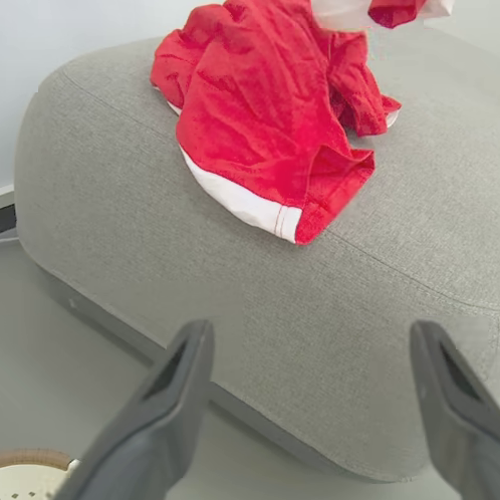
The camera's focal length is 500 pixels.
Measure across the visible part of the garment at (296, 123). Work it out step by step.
Real size ≈ 21.2 cm
Endpoints: (183, 27), (365, 181)
Size in the image = √((365 - 183)² + (181 - 27)²) = 238 px
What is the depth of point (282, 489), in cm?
52.2
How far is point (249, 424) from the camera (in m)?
0.512
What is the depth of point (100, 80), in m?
0.438
